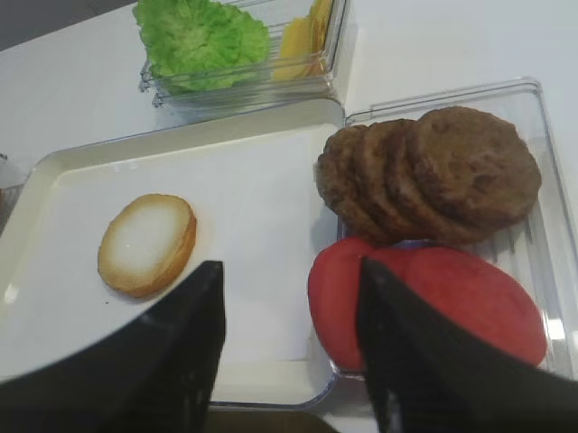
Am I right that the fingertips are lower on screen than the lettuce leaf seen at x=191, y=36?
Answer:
yes
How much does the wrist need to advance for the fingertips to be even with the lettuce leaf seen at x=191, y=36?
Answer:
39.0 centimetres
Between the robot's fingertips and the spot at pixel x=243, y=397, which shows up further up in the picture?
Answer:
the robot's fingertips
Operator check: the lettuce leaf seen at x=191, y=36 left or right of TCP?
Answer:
left
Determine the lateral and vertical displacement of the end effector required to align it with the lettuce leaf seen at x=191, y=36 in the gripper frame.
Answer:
left: 10.0 centimetres, then up: 6.5 centimetres
